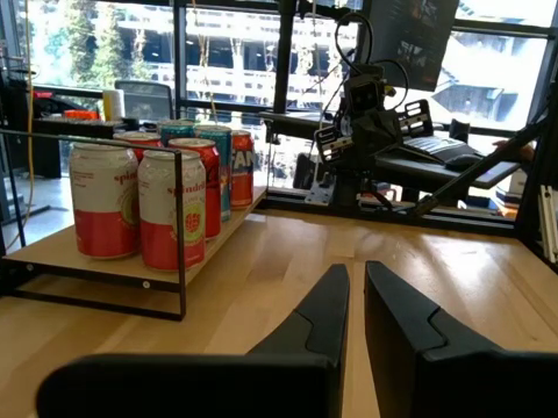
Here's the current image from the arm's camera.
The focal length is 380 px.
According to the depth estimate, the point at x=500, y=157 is 68.2 centimetres from the camera.
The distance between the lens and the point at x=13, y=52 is 245.3 centimetres.
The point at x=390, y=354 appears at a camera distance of 7.3 centimetres.
